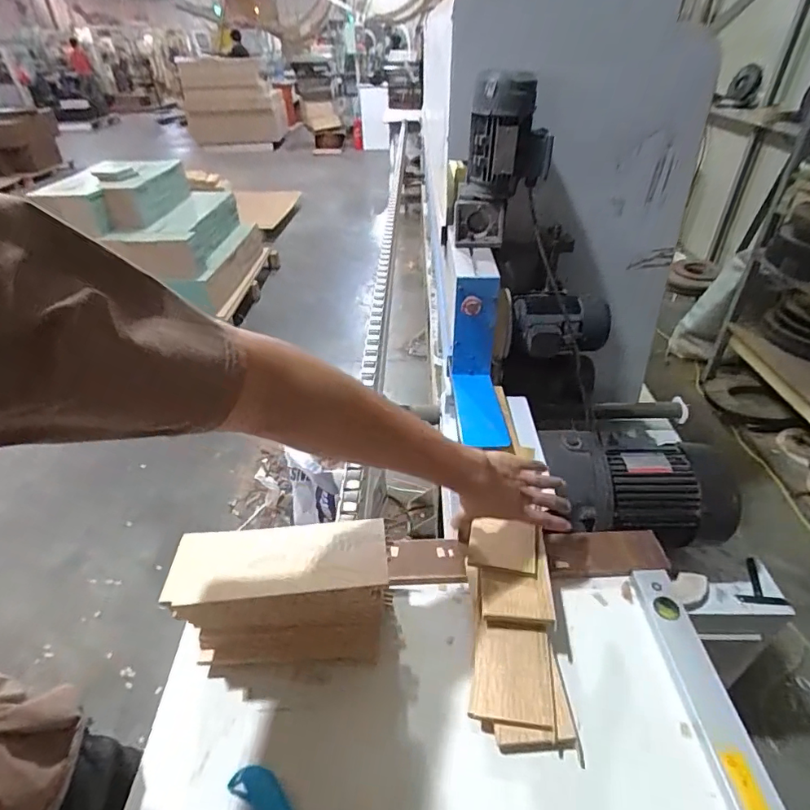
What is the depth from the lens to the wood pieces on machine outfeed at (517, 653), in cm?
62.6
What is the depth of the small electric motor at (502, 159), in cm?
92.3
